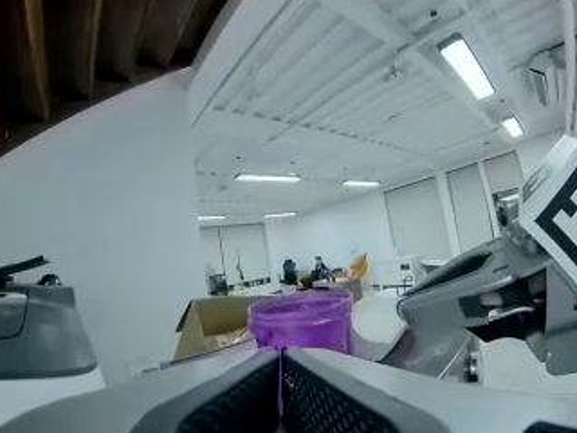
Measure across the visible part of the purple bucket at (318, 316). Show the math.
True size ≈ 14.1 cm
Edge pixels: (249, 322), (348, 322)
Apparent size = 348 - 249 = 99 px
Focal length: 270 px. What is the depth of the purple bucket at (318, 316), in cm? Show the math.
Distance from the camera = focal length · true size / apparent size = 270 · 14.1 / 99 = 38.5 cm
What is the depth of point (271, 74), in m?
2.183
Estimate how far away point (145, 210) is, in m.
1.502
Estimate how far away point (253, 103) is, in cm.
256.9
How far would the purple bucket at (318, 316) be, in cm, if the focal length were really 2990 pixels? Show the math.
Distance from the camera = focal length · true size / apparent size = 2990 · 14.1 / 99 = 425.8 cm
